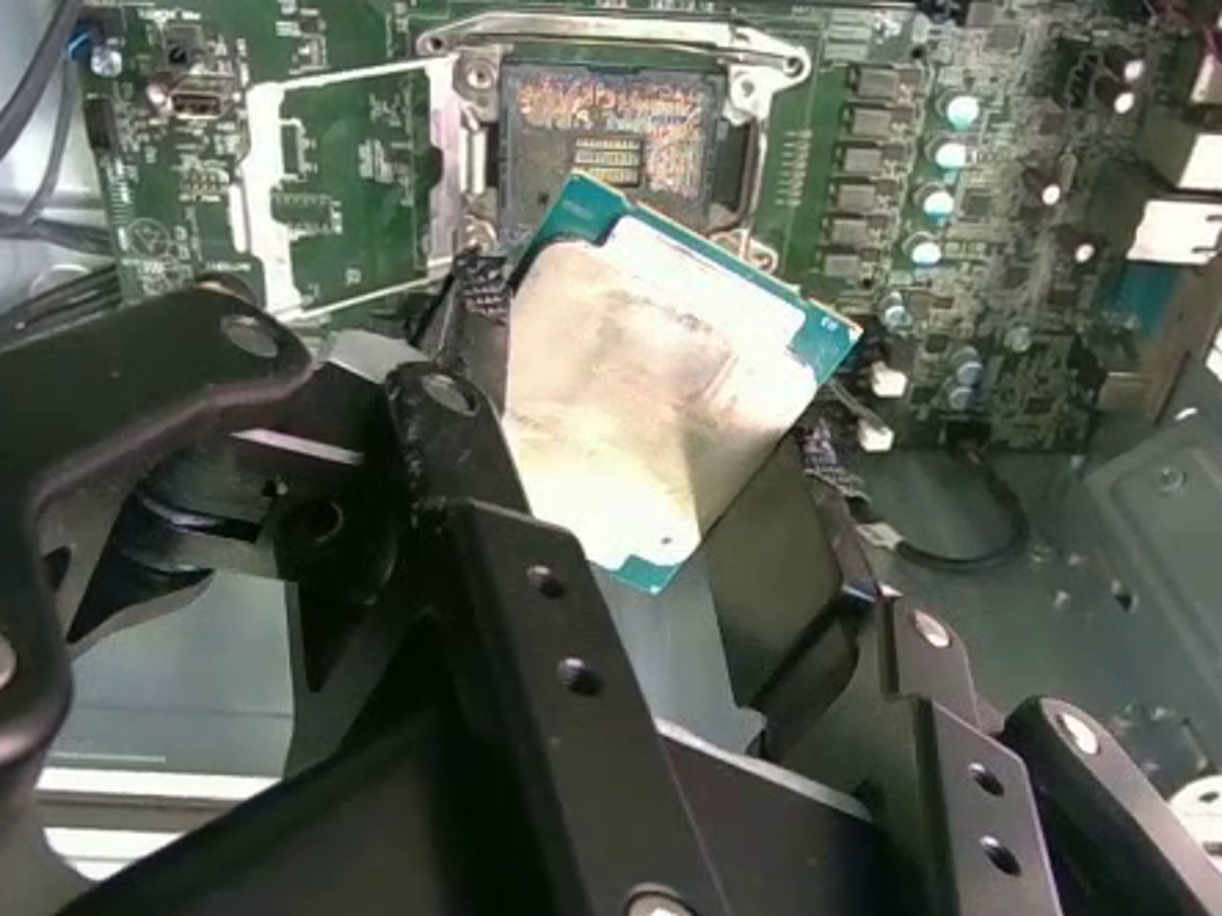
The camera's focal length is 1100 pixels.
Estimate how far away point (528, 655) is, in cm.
7.8
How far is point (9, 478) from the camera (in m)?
0.076
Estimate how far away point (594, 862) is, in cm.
6.5
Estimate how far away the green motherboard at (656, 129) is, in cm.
29.6
